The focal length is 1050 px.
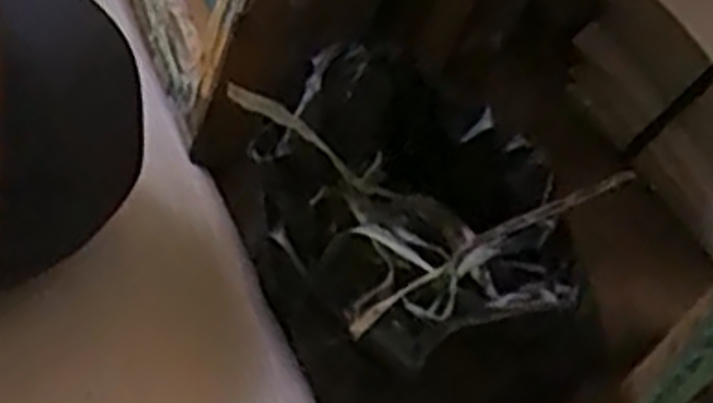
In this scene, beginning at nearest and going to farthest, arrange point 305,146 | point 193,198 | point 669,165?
point 305,146
point 193,198
point 669,165

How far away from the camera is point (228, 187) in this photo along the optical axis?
22.69 inches

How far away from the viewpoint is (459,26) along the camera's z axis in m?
0.63

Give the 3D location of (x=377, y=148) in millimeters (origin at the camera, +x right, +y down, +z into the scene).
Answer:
(10, -26, 515)

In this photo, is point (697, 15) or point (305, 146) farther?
point (697, 15)

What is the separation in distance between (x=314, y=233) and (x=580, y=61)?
25.1 cm

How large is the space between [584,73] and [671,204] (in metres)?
0.10

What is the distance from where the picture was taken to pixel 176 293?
0.54m

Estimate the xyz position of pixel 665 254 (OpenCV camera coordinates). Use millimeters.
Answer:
(188, 32, 645)

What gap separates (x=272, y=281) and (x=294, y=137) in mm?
130

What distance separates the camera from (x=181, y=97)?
60.6 cm

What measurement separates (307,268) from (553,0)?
0.28m

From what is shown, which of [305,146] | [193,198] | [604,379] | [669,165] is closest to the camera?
[305,146]

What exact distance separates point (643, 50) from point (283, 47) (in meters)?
0.22

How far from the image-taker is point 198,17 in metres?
0.65

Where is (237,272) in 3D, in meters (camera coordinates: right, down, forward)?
(-0.063, 0.037, 0.552)

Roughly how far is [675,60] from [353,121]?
0.21 meters

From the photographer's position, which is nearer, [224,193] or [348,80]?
[348,80]

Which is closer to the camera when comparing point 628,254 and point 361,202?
point 361,202

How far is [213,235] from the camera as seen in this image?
56.2cm

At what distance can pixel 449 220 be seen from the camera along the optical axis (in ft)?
1.73

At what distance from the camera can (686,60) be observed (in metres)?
0.60

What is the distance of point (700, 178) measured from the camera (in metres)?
0.62
